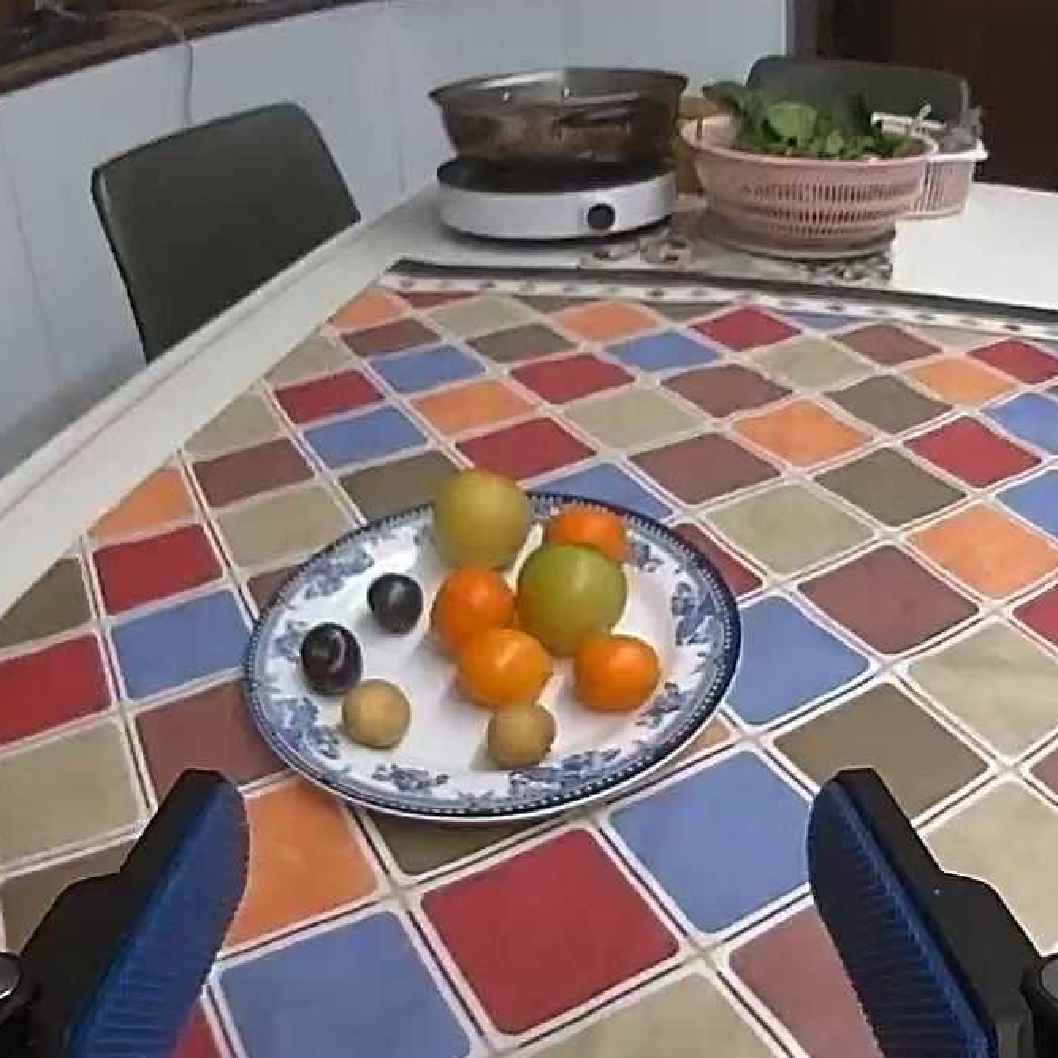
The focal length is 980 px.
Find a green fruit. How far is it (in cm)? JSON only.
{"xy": [570, 596], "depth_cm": 40.4}
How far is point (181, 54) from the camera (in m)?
1.364
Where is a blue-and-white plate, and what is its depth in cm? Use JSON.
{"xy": [437, 773], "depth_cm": 36.1}
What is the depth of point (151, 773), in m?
0.379
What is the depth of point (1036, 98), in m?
2.024
